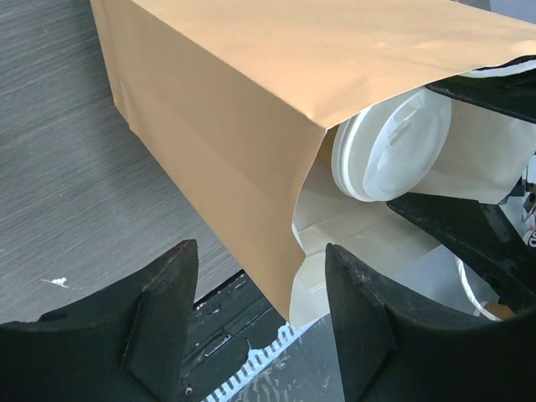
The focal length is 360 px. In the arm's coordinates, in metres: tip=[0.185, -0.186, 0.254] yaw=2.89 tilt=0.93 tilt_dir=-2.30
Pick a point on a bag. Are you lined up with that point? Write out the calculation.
Bag: at (240, 74)
Spot straight below the gripper: (135, 205)
Gap right in the picture ≈ -0.014 m (as if seen from straight overhead; perspective puts the point's pixel right of the landing spot)
Gap up in the picture ≈ 0.066 m
Picture right, in the arm's axes = (cos(yaw), sin(yaw)) = (cos(2.89), sin(2.89)) = (-0.969, 0.249)
Picture up, in the arm's axes = (-sin(yaw), cos(yaw)) = (-0.249, -0.969)
Move = gap right * picture right + gap up * picture up = -0.014 * (-0.969, 0.249) + 0.066 * (-0.249, -0.969) = (-0.003, -0.067) m
Goal = tip + move = (0.185, -0.186) + (-0.003, -0.067) = (0.182, -0.253) m
Length of the move = sqrt((-0.003)^2 + (-0.067)^2) = 0.067 m
Lined up (within 0.02 m)? 0.067 >= 0.02, so no
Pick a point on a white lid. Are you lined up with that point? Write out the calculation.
White lid: at (390, 138)
Spot straight below the gripper: (135, 205)
Gap right in the picture ≈ 0.095 m
Gap up in the picture ≈ 0.050 m
Picture right, in the arm's axes = (cos(yaw), sin(yaw)) = (cos(2.89), sin(2.89)) = (-0.969, 0.249)
Picture up, in the arm's axes = (-sin(yaw), cos(yaw)) = (-0.249, -0.969)
Move = gap right * picture right + gap up * picture up = 0.095 * (-0.969, 0.249) + 0.050 * (-0.249, -0.969) = (-0.105, -0.025) m
Goal = tip + move = (0.185, -0.186) + (-0.105, -0.025) = (0.080, -0.211) m
Length of the move = sqrt((-0.105)^2 + (-0.025)^2) = 0.108 m
Lined up (within 0.02 m)? 0.108 >= 0.02, so no
